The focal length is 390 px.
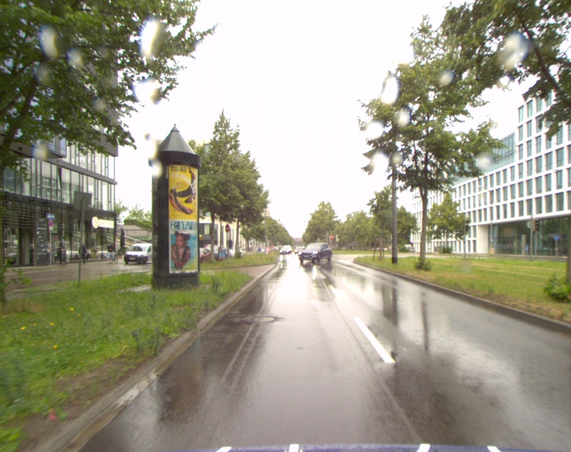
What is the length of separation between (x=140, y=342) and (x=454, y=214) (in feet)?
239

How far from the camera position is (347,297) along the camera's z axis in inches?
443

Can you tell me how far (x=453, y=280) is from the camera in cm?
1389

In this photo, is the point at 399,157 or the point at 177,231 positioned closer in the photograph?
the point at 177,231

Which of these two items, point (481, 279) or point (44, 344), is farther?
point (481, 279)

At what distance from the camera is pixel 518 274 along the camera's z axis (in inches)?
653

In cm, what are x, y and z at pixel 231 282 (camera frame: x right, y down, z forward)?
(-199, 216, 1444)

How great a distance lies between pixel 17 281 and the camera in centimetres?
836

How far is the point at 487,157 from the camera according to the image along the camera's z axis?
14524mm

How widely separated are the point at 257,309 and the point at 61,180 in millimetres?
35016

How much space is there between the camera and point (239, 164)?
28104 mm

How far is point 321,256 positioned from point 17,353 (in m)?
29.2

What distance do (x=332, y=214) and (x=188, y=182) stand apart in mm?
60903

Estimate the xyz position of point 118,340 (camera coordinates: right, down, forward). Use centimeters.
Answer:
(-236, 163, 546)

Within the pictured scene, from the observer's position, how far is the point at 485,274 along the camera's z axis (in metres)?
16.9

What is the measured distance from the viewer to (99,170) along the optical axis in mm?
38684

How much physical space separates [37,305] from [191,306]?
12.3ft

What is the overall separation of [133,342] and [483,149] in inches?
551

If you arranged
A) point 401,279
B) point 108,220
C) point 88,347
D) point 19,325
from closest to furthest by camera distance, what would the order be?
1. point 88,347
2. point 19,325
3. point 401,279
4. point 108,220

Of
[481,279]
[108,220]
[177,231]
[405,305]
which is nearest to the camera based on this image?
[405,305]

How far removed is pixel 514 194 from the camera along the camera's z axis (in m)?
73.1

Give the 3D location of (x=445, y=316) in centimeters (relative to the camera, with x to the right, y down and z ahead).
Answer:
(351, 197, 825)

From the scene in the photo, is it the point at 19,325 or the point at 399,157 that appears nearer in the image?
the point at 19,325
